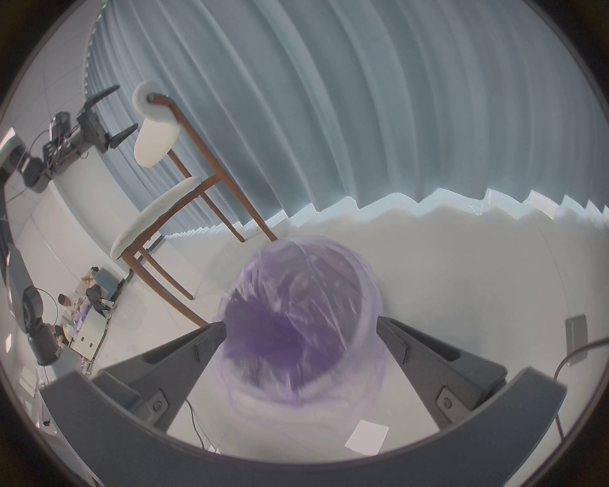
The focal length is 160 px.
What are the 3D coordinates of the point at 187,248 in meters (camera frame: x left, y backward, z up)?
(1.113, -1.360, -0.036)

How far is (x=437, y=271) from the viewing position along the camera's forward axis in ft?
1.151

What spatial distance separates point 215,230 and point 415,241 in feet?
4.634

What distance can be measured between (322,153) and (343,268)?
0.550 m

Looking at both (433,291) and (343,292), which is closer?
(343,292)

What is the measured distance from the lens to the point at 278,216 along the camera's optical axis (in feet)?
3.082

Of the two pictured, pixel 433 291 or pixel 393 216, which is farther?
pixel 393 216

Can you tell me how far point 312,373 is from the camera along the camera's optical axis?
0.422 ft

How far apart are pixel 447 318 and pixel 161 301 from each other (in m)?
1.448

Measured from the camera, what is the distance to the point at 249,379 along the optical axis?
14.0cm

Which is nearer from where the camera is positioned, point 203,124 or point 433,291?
point 433,291

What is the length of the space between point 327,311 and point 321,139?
61.4 centimetres

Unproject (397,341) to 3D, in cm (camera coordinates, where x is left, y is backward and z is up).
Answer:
(-4.9, -7.1, -5.1)

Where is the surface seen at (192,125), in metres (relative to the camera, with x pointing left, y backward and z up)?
(0.530, -0.577, 0.568)

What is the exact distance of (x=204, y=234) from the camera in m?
1.403

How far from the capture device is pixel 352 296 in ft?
0.566

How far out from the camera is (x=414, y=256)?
0.414 m

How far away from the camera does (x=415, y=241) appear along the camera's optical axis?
0.445 m

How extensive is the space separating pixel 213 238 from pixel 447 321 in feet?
4.639

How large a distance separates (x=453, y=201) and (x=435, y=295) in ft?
1.324

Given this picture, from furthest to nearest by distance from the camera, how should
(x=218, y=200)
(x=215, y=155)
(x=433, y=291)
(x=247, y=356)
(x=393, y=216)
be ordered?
(x=218, y=200)
(x=215, y=155)
(x=393, y=216)
(x=433, y=291)
(x=247, y=356)

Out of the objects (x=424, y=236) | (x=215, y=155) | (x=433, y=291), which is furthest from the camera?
(x=215, y=155)

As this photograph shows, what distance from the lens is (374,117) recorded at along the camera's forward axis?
0.425 meters
